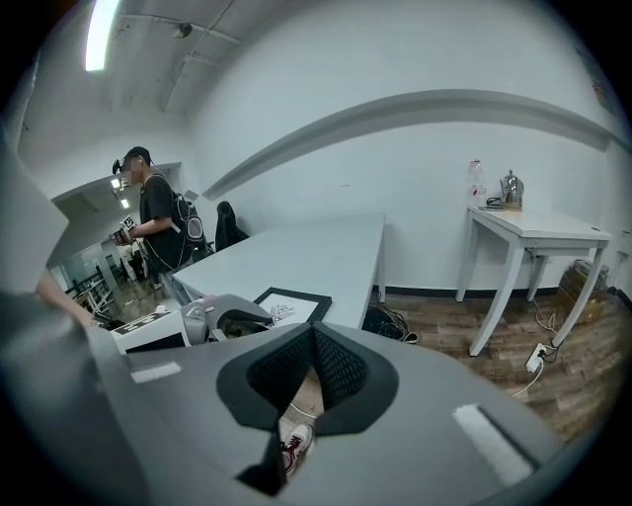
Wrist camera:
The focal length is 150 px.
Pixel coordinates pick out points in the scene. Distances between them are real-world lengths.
The straight-line distance between point 299,144 and point 230,247 is 0.99 meters.
The straight-line distance between point 273,115 and point 431,329 is 2.00 meters.
Point 324,119 lies at a distance from point 213,130 of about 1.49 meters.
The distance from the camera to point 324,119 is 0.81 meters.
The distance between the lens and point 299,144 is 1.09 meters.
From the viewpoint of this photo, point 213,130 is 1.29 meters away.
The distance between the lens and point 431,329 is 0.81 meters.
